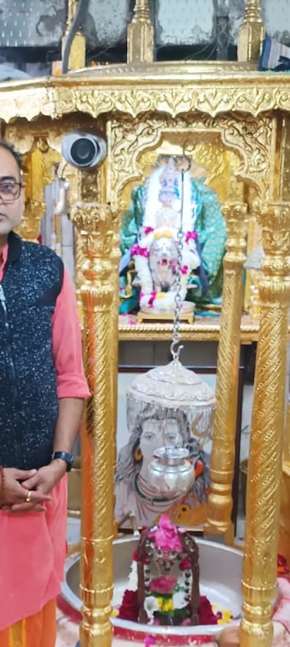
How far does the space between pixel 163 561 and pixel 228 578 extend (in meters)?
0.55

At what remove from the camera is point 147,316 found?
3.84 meters

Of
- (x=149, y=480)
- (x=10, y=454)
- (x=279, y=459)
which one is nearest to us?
(x=10, y=454)

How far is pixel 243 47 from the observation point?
3.00 m

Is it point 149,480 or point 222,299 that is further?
point 222,299

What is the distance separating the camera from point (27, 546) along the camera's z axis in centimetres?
196

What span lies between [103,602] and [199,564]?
853 mm

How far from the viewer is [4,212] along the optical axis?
187cm

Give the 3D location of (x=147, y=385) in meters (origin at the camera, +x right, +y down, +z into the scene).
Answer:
(0.01, 0.24, 3.07)

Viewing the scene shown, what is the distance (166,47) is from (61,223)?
3.56 ft

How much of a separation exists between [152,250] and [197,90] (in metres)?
1.95

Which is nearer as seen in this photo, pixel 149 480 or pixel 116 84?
pixel 116 84

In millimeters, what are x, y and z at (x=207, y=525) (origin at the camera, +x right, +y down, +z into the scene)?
(271, 867, 3452)

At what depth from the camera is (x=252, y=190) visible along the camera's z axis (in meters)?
3.24

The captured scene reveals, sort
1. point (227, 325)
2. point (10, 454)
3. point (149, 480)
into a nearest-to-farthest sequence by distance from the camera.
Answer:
point (10, 454), point (149, 480), point (227, 325)

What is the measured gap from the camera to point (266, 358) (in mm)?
2274

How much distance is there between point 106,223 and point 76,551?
1.58m

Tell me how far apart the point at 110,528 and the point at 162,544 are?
393mm

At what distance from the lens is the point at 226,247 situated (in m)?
3.40

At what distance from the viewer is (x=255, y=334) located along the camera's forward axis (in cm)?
372

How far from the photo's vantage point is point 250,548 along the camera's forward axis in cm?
236

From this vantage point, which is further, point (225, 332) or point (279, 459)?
point (225, 332)

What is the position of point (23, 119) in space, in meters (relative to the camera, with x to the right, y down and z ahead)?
(-0.32, -0.52, 2.17)
